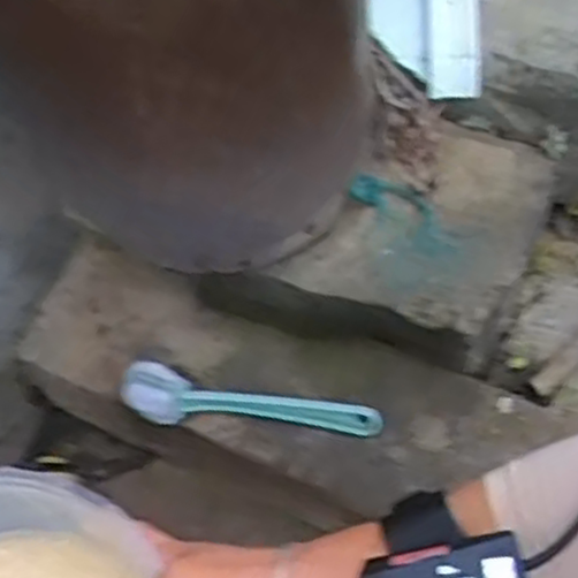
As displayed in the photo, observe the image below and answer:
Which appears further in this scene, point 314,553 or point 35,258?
point 35,258

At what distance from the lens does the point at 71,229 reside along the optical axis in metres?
0.77

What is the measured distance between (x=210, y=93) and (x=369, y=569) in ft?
0.84

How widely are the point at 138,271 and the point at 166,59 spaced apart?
0.38 meters

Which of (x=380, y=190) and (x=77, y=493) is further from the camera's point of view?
(x=380, y=190)

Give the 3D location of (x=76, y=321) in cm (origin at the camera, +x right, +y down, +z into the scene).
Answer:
(-19.2, 3.0, 77.5)

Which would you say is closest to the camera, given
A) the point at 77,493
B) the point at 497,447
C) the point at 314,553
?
the point at 314,553

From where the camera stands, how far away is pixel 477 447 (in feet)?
2.22

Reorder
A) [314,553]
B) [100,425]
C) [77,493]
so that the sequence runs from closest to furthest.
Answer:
[314,553], [77,493], [100,425]

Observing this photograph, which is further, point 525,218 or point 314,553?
point 525,218

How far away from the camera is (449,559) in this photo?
1.157ft

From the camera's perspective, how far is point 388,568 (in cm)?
35.6

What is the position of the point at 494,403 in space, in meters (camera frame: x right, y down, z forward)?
(0.171, 0.095, 0.701)

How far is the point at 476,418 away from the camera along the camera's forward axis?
2.243 ft

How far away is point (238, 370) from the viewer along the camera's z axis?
749 millimetres

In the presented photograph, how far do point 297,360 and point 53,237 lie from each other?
24.5cm

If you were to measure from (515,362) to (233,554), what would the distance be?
1.331 ft

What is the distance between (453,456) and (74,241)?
38.9 cm

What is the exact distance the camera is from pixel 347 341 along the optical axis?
74.2 cm

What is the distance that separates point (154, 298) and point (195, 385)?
10.3 centimetres

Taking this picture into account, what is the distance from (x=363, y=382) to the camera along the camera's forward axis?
741 mm

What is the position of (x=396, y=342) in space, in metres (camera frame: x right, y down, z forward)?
(0.092, 0.045, 0.719)

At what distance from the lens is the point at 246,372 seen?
74.8cm
